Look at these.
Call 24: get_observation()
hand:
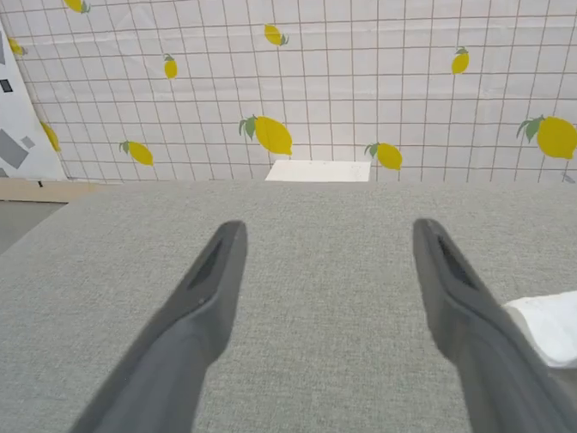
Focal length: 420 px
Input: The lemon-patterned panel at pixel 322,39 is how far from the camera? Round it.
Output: approx. 80 centimeters
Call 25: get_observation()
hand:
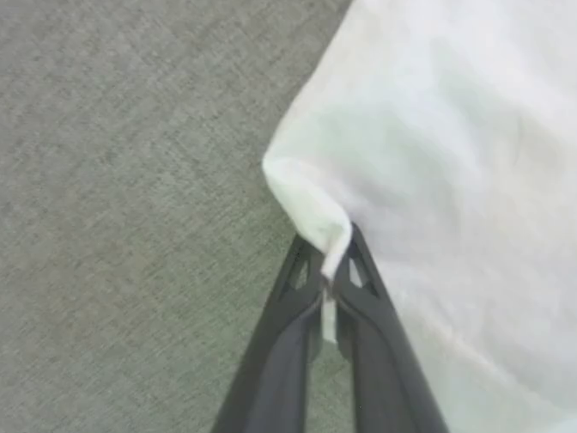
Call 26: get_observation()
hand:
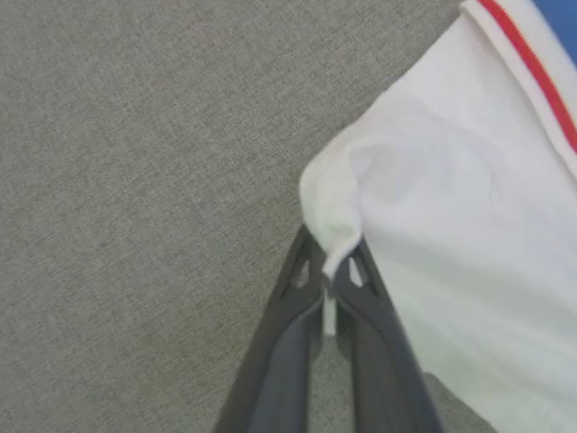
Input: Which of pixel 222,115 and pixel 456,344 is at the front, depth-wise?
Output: pixel 456,344
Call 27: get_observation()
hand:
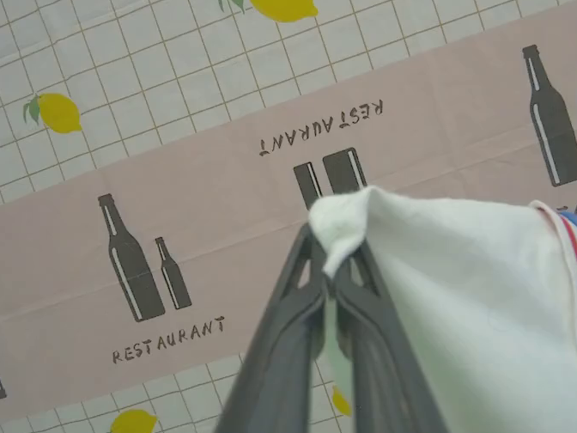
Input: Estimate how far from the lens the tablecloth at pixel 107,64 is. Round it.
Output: approx. 57 centimeters
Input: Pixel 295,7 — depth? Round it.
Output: approx. 54 centimeters
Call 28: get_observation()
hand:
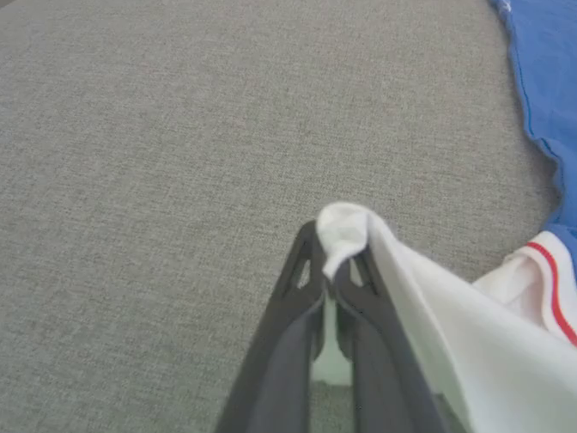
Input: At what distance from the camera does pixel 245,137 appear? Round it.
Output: approx. 21 centimeters
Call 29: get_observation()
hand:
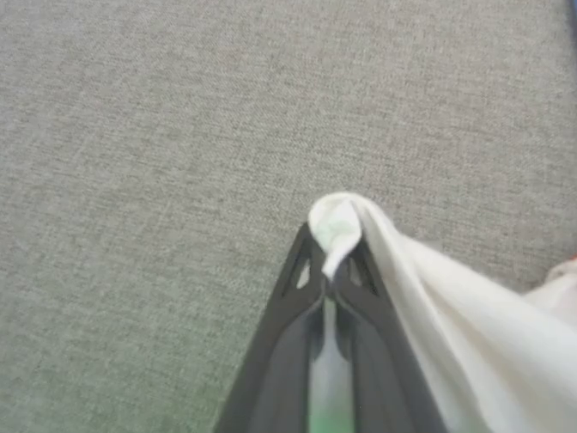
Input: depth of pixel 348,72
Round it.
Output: approx. 15 centimeters
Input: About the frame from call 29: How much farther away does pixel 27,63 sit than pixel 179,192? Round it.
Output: approx. 3 centimeters
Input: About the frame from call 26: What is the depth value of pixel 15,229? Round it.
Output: approx. 18 centimeters
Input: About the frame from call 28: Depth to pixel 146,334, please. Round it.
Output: approx. 16 centimeters
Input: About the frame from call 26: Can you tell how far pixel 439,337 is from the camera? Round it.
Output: approx. 13 centimeters
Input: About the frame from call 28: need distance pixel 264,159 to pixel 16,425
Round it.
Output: approx. 14 centimeters
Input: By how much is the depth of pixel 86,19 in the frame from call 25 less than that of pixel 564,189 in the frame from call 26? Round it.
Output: 4 centimeters
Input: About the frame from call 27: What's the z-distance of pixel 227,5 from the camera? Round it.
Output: approx. 55 centimeters
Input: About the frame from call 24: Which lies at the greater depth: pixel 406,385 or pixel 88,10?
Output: pixel 88,10
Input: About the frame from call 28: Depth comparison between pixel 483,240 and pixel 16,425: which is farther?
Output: pixel 483,240
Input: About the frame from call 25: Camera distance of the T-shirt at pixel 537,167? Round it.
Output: approx. 9 centimeters
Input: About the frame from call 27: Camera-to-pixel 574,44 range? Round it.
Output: approx. 51 centimeters
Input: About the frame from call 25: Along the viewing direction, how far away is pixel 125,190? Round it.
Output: approx. 11 centimeters
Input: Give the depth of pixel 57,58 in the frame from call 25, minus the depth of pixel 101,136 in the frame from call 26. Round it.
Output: -7 centimeters
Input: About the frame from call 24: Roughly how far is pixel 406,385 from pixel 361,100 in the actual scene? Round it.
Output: approx. 73 centimeters
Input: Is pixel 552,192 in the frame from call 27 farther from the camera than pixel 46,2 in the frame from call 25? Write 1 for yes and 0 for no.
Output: 1
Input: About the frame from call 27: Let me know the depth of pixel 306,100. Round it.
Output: approx. 55 centimeters
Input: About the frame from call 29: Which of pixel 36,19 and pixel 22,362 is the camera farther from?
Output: pixel 36,19
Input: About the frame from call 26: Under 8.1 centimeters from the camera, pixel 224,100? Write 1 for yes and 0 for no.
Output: 0
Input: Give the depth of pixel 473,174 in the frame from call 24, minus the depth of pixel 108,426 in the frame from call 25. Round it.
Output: 75 centimeters
